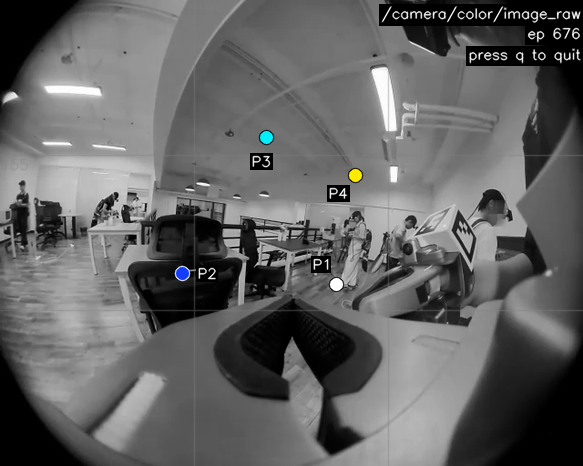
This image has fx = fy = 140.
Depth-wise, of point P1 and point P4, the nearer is point P1.
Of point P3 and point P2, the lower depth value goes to point P2.
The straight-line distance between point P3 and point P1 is 4.23 meters.
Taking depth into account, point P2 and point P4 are 6.02 meters apart.
